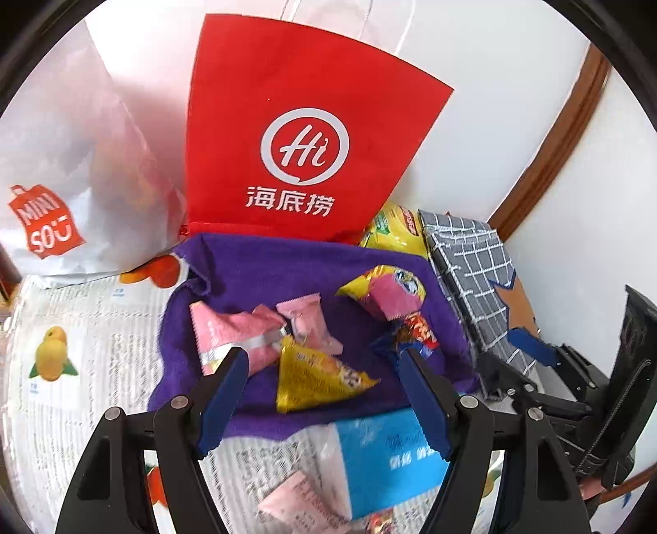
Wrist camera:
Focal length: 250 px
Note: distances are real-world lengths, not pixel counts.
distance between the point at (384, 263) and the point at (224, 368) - 0.301 m
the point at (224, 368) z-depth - 0.093 m
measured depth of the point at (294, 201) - 0.264 m
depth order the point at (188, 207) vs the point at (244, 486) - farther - the point at (188, 207)
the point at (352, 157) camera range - 0.230 m
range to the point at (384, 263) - 0.356 m
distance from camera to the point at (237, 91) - 0.151 m
